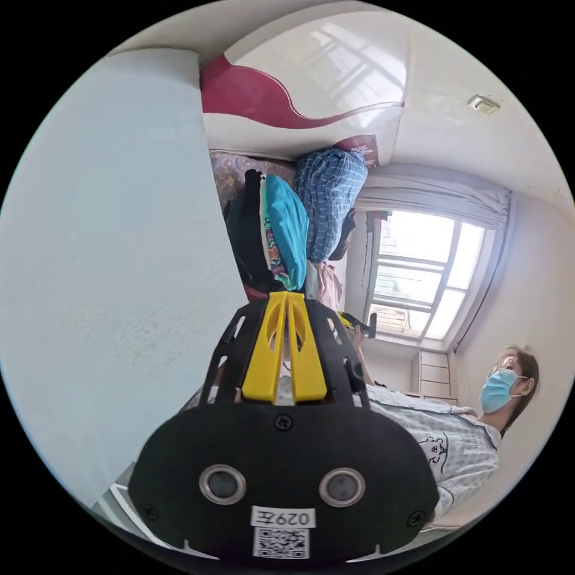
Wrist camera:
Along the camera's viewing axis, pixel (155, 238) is 146 millimeters out.
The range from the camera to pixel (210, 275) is 229 millimeters.
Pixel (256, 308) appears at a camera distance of 103 millimeters.
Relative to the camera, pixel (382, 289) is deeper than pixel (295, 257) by 2668 millimeters.
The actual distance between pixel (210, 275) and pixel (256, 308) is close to 163 millimeters.
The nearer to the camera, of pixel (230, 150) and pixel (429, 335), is pixel (230, 150).
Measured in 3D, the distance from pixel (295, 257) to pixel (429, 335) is 4306 millimeters.
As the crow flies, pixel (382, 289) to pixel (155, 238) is 3571 millimeters.
